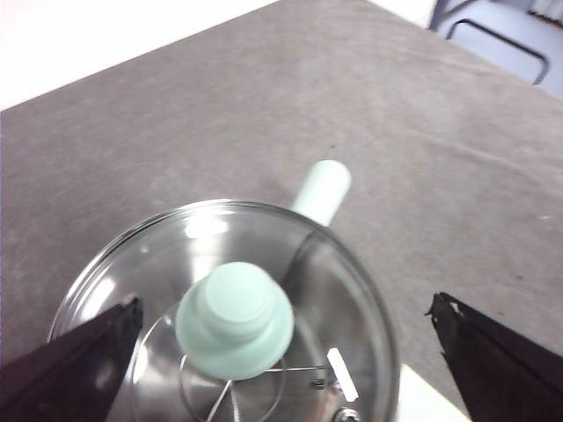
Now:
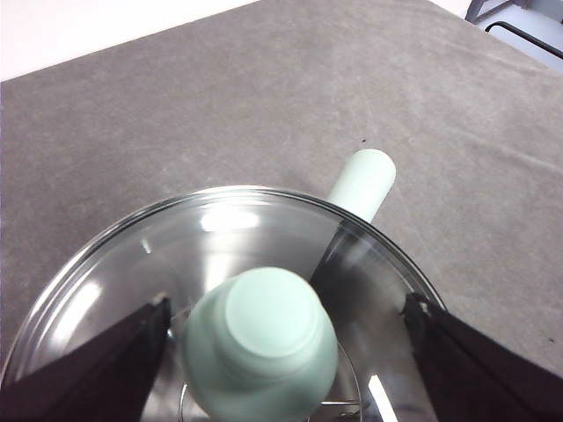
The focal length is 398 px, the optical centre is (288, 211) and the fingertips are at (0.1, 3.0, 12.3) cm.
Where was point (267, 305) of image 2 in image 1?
[235, 288]
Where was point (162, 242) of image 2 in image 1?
[156, 248]
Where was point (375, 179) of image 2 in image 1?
[329, 187]
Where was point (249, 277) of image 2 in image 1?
[221, 269]
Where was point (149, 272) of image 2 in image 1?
[149, 273]
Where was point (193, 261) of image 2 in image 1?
[182, 262]
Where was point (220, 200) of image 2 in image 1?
[200, 213]
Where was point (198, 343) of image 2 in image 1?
[188, 320]
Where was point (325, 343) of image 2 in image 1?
[278, 311]
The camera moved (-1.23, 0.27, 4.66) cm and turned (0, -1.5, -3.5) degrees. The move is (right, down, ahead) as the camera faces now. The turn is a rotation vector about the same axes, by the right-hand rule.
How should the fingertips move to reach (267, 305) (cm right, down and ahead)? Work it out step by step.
Match in image 1: (235, 288)
Lens distortion: small
Without the rotation = (235, 288) rotated by (0, 1.5, 3.5) degrees = (241, 285)
Shift in x = 241 - 267 = -26 px
Pixels from centre = 241 - 288 = -47 px
Depth = (focal length * move right - pixels from centre * move ahead) / shift = (398 * (-1.23) - (-47) * 4.66) / (-26) = (-489.54 - (-219.02)) / (-26) = -270.52 / (-26) = 10.4 cm
Right of the camera = (x - centre x) * depth / focal length = (267 - 288) * 10.4 / 398 = -0.5 cm
Down from the camera = (y - centre y) * depth / focal length = (305 - 211) * 10.4 / 398 = 2.5 cm
Offset = (right, down, depth) - fingertips = (-0.5, 2.5, 10.4) - (0.1, 3.0, 12.3) = (-0.6, -0.5, -1.9) cm
Would closing now pinch that exact spot? maybe
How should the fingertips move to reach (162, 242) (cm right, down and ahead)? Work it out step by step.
Match in image 1: (156, 248)
Lens distortion: small
Without the rotation = (156, 248) rotated by (0, 1.5, 3.5) degrees = (165, 240)
Shift in x = 165 - 162 = 3 px, too small to triangulate
Estimated depth: about 16.9 cm
Right of the camera = (x - centre x) * depth / focal length = (162 - 288) * 16.9 / 398 = -5.4 cm
Down from the camera = (y - centre y) * depth / focal length = (242 - 211) * 16.9 / 398 = 1.3 cm
Offset = (right, down, depth) - fingertips = (-5.4, 1.3, 16.9) - (0.1, 3.0, 12.3) = (-5.5, -1.7, 4.6) cm
Would closing now pinch that exact spot? no
